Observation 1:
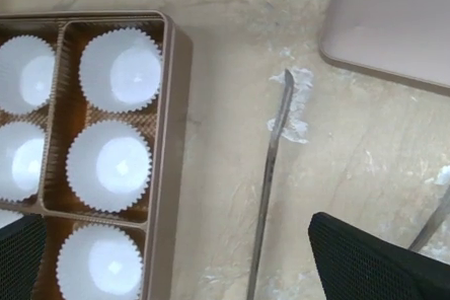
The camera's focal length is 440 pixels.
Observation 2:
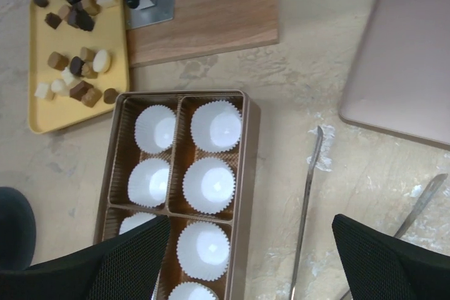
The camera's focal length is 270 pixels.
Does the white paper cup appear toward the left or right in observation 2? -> Left
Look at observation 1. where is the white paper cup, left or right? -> Left
